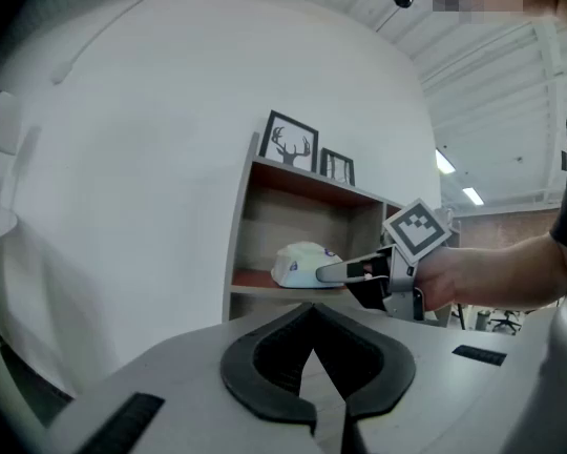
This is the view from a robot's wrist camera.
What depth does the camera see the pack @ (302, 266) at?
Around 27 cm.

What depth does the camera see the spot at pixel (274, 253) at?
Around 39 cm.

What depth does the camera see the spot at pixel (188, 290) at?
Around 33 cm.

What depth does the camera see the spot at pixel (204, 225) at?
Around 35 cm.

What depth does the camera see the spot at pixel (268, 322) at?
Around 8 cm.

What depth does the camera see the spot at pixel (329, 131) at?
Around 44 cm.

